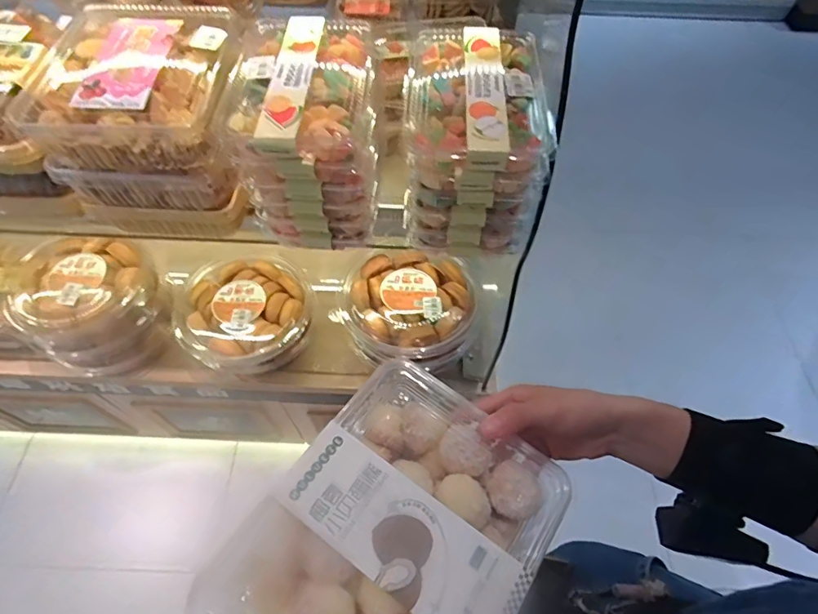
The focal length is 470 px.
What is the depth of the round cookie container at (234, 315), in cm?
91.4
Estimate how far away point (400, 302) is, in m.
0.804
